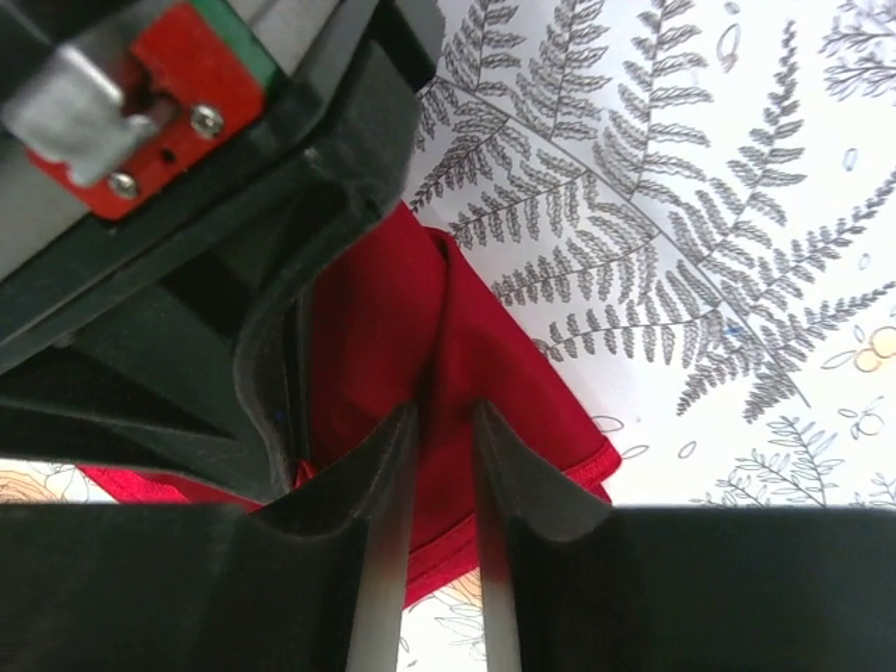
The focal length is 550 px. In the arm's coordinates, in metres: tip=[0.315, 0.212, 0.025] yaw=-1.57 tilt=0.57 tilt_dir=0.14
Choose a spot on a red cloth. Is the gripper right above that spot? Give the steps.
Red cloth: pixel (409, 322)
Going straight down, the gripper lands at: (443, 411)
Error right in the picture: about -0.009 m
Error up in the picture: about 0.024 m
Picture right, in the arm's axes = (cos(yaw), sin(yaw)) = (cos(-1.57), sin(-1.57)) = (0.001, -1.000)
Picture up, in the arm's axes = (-sin(yaw), cos(yaw)) = (1.000, 0.001)
Move = error right * picture right + error up * picture up = -0.009 * (0.001, -1.000) + 0.024 * (1.000, 0.001) = (0.024, 0.009) m
Target = tip + move = (0.315, 0.212) + (0.024, 0.009) = (0.339, 0.221) m
Distance to move = sqrt(0.024^2 + 0.009^2) = 0.026 m
Lined up (within 0.02 m)? 0.026 >= 0.02, so no
